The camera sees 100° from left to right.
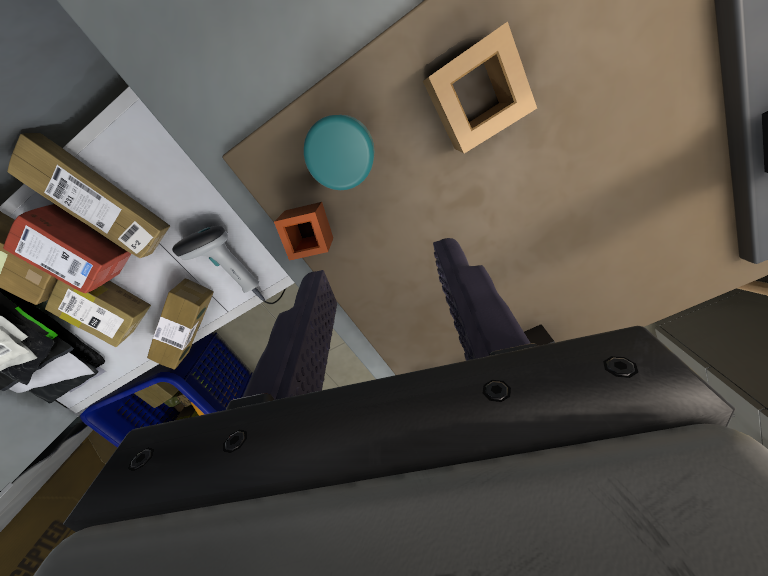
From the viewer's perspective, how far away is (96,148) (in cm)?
67.9

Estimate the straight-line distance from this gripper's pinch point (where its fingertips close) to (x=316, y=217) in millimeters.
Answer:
96

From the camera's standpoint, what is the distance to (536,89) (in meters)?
0.22

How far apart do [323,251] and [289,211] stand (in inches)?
1.65

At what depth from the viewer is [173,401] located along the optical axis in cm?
136.5

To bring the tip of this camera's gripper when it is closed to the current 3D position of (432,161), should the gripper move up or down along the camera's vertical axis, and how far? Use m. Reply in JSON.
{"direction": "up", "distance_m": 0.085}

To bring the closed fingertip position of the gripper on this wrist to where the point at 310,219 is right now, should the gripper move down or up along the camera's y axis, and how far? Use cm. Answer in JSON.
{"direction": "up", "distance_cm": 4.1}

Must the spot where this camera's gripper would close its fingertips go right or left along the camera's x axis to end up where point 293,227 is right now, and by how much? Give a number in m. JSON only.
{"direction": "left", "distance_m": 0.068}

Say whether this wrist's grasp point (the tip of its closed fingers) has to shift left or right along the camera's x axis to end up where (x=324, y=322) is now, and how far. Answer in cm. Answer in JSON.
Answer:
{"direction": "left", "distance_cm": 2.4}

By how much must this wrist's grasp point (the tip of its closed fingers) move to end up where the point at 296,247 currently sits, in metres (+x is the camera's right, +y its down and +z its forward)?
(-0.065, -0.024, 0.092)

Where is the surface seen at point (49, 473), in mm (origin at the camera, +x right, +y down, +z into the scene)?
(-1091, 605, 1062)

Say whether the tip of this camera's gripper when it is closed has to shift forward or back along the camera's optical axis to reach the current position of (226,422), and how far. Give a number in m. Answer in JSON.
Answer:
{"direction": "back", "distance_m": 0.085}

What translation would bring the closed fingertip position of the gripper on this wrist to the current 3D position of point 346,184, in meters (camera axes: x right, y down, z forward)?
(-0.022, -0.057, 0.047)

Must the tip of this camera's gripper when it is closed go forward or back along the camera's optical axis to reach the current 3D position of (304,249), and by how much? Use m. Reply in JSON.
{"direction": "forward", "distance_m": 0.085}

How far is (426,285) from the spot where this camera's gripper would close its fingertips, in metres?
0.14

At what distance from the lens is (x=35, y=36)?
469 millimetres

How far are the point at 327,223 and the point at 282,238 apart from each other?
0.126 ft

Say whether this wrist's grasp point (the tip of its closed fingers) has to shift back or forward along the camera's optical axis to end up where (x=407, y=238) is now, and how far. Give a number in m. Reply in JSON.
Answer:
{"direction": "forward", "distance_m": 0.112}

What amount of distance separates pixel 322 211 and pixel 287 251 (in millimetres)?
40

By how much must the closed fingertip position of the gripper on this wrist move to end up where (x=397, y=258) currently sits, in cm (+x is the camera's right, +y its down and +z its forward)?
(1.2, -1.8, 12.0)
